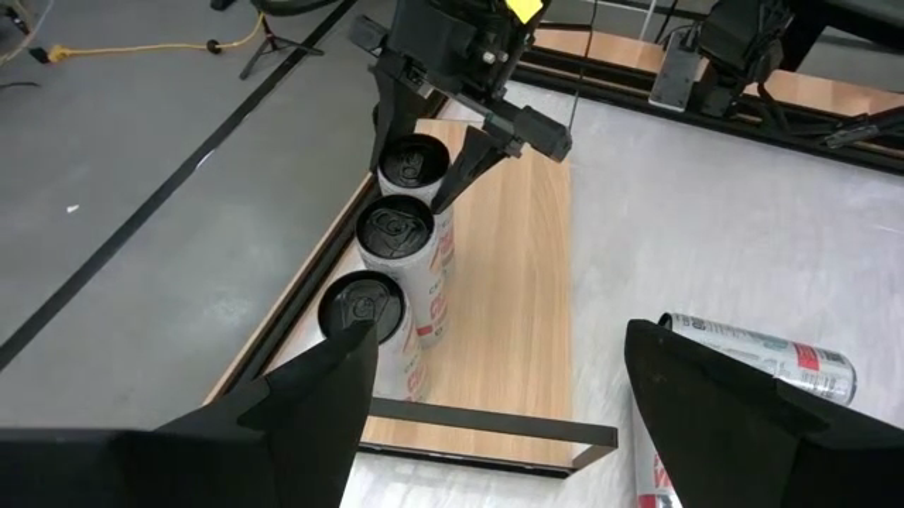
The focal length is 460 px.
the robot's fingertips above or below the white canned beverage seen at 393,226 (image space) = below
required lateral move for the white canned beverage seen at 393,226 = left
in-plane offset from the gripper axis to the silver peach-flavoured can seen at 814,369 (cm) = right: 30, down: 17
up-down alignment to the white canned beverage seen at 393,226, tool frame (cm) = down: 3
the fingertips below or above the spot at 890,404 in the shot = above
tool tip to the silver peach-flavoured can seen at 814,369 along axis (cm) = 24
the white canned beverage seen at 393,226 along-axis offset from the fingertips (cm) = 21
